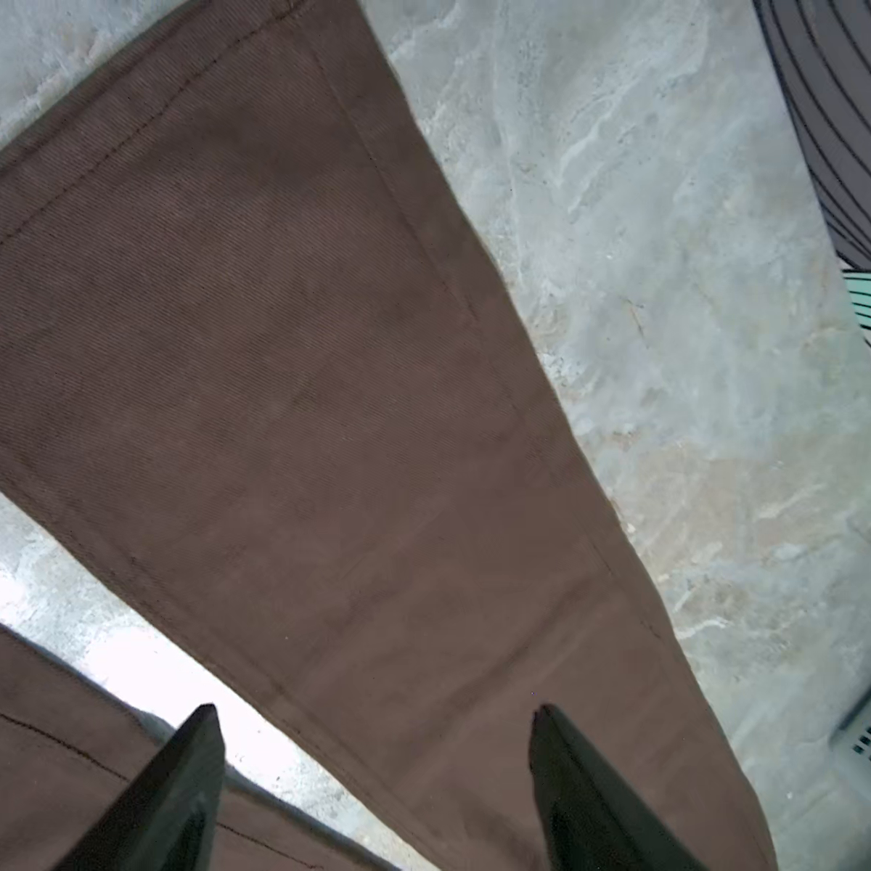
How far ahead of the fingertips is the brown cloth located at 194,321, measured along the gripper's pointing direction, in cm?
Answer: around 13.9 cm
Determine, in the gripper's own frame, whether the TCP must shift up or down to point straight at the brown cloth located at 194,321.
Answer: up
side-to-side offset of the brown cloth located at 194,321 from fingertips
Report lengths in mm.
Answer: left 71 mm
